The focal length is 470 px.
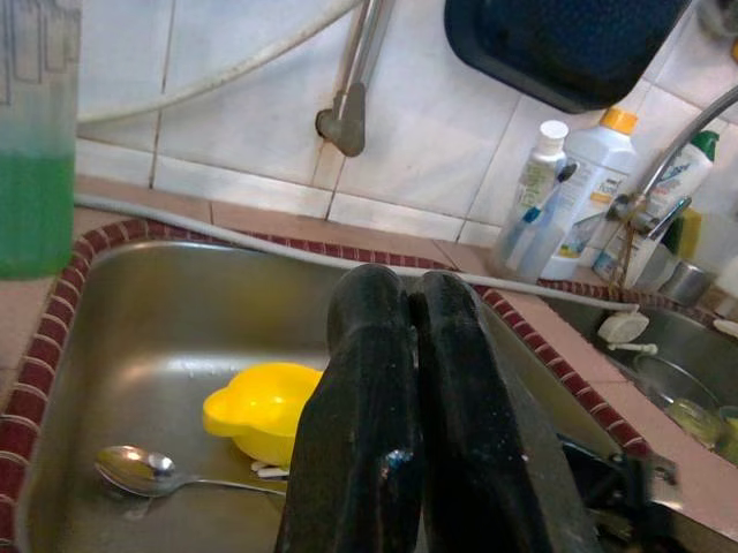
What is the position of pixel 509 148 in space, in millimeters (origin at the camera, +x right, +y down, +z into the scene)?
(175, -165, 594)

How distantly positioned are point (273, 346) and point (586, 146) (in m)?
0.445

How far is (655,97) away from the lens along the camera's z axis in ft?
2.040

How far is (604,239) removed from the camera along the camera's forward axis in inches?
28.82

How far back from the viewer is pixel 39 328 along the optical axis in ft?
0.865

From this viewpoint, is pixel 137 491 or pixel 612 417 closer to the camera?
pixel 137 491

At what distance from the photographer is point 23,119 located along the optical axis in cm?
24.6

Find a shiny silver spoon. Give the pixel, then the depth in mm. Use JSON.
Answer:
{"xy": [151, 472], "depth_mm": 355}

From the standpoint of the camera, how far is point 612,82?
0.544 metres

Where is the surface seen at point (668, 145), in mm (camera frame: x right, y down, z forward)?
(431, -191, 670)

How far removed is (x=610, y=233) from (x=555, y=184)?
0.292m

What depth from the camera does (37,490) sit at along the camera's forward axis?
0.207 meters

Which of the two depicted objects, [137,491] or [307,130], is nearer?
[137,491]

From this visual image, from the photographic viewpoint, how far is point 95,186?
42.7 centimetres

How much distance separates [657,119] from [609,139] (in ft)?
0.499

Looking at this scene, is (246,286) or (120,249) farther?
(246,286)

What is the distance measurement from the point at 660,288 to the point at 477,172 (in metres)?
0.415

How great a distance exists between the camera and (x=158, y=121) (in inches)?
17.12
